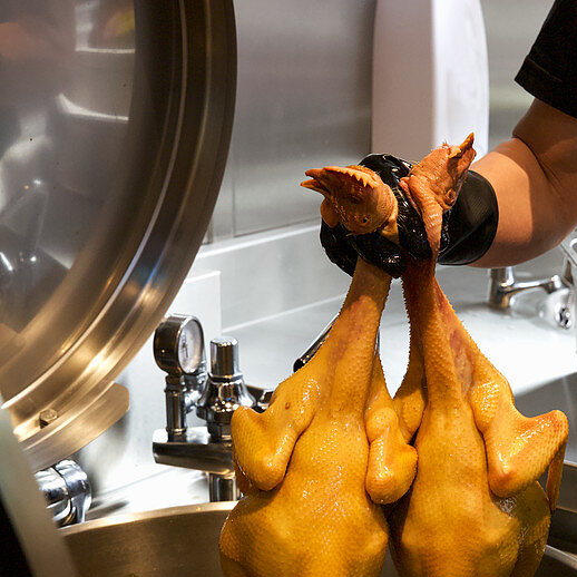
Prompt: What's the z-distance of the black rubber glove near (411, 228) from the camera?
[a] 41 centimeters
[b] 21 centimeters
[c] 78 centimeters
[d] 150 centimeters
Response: [d]

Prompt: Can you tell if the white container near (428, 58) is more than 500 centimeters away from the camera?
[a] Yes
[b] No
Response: [b]

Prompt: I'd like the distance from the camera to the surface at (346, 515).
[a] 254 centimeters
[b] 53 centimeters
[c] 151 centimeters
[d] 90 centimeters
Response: [c]

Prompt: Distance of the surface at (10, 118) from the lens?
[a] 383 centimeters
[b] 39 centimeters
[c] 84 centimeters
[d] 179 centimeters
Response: [d]

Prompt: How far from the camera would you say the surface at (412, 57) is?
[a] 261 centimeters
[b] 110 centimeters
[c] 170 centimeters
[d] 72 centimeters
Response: [a]

